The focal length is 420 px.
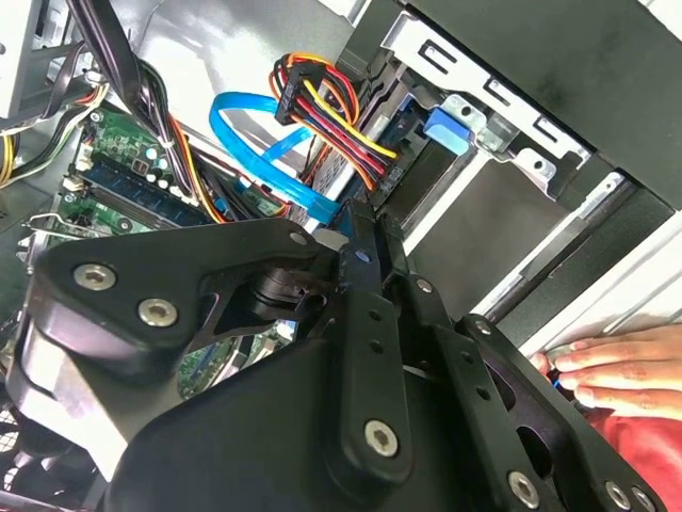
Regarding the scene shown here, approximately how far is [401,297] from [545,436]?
51 millimetres

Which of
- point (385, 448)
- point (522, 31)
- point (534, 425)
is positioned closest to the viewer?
point (385, 448)

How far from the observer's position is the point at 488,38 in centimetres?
12.5

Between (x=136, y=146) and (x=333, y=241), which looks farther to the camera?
(x=136, y=146)

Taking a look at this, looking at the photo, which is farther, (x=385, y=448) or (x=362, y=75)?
(x=362, y=75)

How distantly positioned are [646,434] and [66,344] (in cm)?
70.0

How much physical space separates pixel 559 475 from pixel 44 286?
107mm

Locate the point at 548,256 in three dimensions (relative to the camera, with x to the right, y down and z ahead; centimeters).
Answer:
(8.4, 0.2, 16.8)

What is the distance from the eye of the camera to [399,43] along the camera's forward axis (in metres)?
0.130

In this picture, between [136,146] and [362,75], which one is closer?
[362,75]

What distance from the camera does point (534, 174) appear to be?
0.162 metres

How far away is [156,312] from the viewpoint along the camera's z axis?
73 millimetres

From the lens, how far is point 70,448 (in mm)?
324

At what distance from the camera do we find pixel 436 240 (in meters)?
0.297

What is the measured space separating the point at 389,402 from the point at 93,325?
0.164 ft

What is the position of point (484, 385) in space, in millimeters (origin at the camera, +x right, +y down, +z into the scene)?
(31, 28, 89)

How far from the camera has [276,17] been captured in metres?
0.276

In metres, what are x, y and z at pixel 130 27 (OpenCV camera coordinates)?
(-0.138, -0.149, 0.276)

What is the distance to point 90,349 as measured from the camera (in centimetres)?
6.8

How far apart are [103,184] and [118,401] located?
0.271 meters

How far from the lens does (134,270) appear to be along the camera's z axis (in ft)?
0.256

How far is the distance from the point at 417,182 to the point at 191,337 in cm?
12.0

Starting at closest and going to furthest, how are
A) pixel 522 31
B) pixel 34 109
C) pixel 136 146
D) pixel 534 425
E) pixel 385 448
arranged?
pixel 385 448, pixel 534 425, pixel 522 31, pixel 34 109, pixel 136 146
